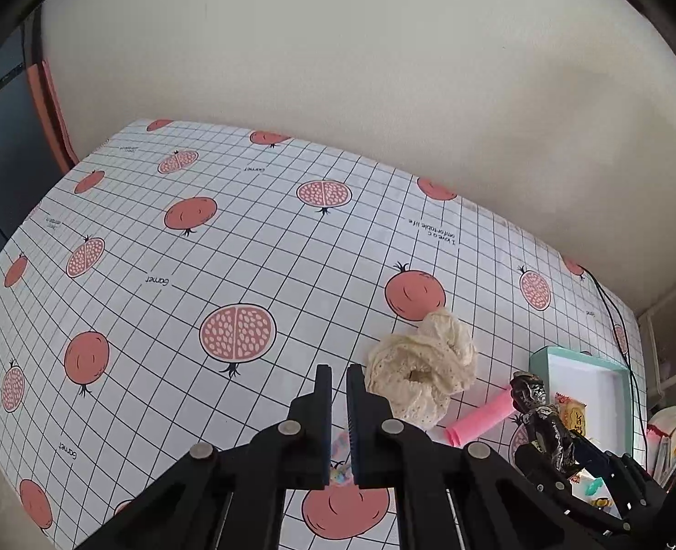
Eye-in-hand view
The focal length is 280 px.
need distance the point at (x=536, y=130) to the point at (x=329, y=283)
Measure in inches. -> Approx. 16 inches.
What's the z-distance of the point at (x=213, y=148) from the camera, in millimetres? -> Approx. 415 millimetres.
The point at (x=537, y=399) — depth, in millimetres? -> Approx. 163 millimetres.
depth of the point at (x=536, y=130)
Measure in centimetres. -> Approx. 32 centimetres.
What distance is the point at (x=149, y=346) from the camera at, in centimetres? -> Approx. 22 centimetres.
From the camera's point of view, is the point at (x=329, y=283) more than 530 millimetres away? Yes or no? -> No.
